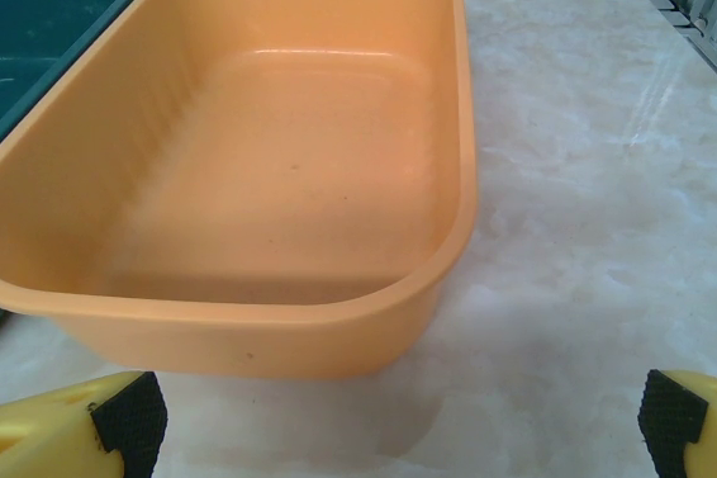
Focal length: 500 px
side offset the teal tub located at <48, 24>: 8.5 inches left
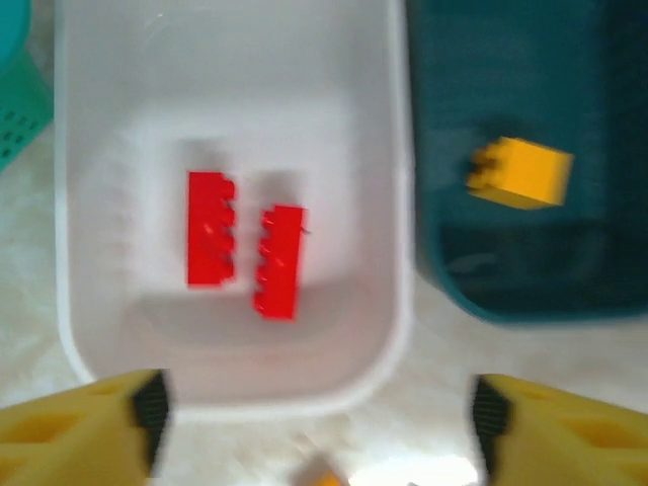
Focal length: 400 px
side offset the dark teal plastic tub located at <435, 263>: 2.2 inches right
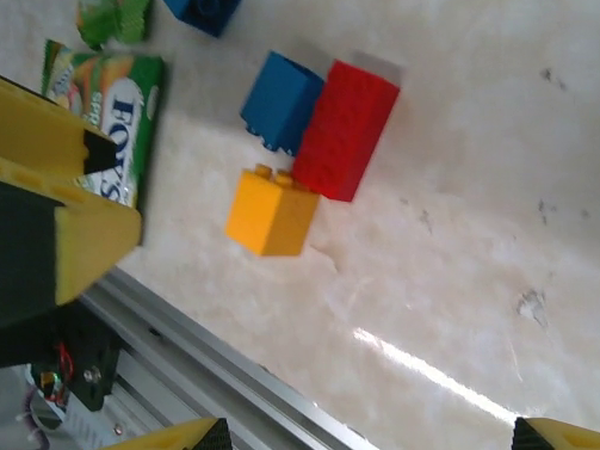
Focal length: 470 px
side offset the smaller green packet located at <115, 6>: 7.4 inches left
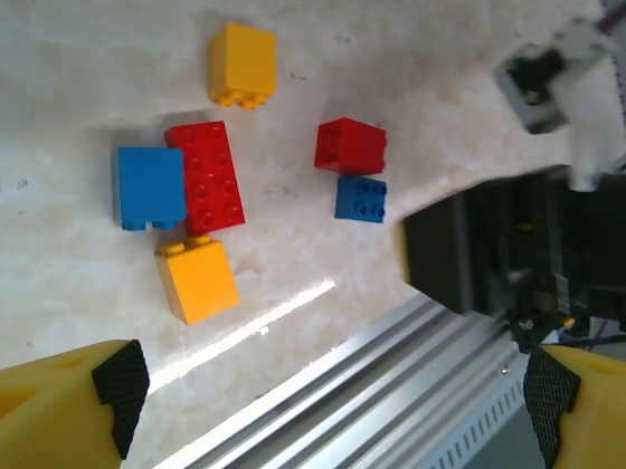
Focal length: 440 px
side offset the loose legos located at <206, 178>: 3.0 inches left
